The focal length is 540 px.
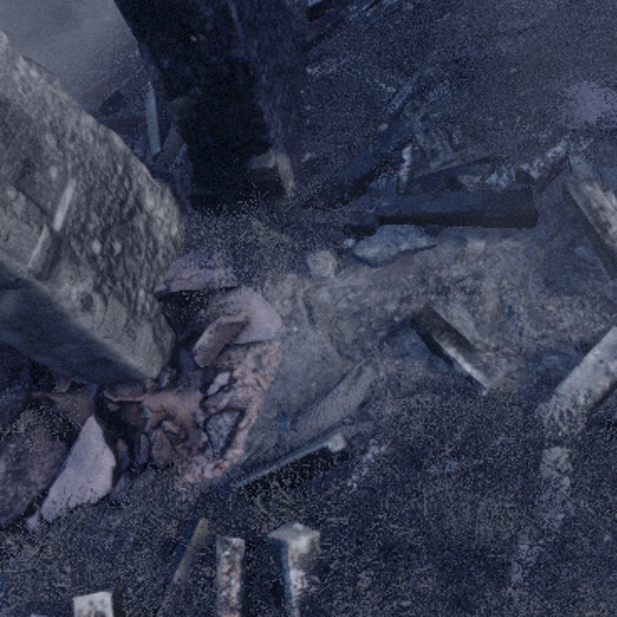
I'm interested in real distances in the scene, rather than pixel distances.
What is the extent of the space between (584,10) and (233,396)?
14.6 ft

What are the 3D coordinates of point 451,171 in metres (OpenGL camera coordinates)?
(1.21, 1.12, -4.58)

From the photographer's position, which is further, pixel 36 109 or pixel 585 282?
pixel 585 282

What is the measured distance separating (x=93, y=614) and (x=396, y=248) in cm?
330

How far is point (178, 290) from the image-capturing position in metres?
4.43

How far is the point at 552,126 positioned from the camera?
4.43 metres

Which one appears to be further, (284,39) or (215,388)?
(284,39)

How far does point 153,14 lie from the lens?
13.4 ft

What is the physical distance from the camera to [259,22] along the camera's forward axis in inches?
175

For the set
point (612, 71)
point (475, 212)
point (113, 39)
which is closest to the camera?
point (475, 212)

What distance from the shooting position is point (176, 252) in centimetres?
480

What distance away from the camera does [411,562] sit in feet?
9.20

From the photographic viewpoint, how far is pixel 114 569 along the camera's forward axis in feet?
11.1

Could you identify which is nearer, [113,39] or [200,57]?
[200,57]

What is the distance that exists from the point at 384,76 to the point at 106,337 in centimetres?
372

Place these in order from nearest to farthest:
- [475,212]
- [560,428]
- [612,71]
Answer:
[560,428] < [475,212] < [612,71]

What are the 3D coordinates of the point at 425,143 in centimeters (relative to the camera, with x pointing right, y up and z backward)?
(102, 141, -478)

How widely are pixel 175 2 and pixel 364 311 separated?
2563 mm

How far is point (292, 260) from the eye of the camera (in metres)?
4.79

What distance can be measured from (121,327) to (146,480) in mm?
1138

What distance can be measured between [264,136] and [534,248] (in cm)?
230

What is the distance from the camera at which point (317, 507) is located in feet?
10.4

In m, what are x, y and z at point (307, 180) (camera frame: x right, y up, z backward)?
(0.00, 1.21, -5.32)
